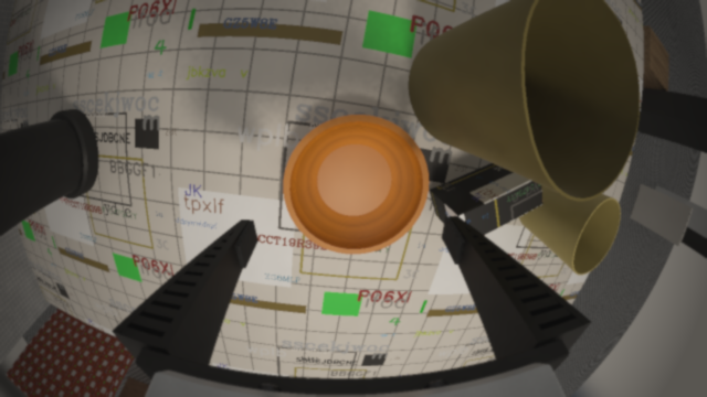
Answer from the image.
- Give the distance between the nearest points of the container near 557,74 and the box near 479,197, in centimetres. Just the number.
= 2.0
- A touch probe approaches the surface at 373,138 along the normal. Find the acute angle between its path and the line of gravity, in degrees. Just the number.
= 38
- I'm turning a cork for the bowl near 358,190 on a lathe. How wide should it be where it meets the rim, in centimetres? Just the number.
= 9.2
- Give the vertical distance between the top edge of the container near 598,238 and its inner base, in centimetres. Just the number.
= 8.2
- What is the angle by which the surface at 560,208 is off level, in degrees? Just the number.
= 86
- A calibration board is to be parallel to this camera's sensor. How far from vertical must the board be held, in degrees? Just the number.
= 69
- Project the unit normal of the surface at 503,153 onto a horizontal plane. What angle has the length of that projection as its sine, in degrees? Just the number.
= 90
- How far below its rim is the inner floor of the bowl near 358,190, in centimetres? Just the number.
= 2.1
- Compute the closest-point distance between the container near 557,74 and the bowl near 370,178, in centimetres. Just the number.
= 1.7
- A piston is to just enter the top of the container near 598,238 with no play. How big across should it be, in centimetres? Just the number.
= 6.9
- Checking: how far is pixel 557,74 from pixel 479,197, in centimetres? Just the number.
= 10.5
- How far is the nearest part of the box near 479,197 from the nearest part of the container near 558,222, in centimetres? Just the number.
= 2.4
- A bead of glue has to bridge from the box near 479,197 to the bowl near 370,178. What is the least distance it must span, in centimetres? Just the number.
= 1.2
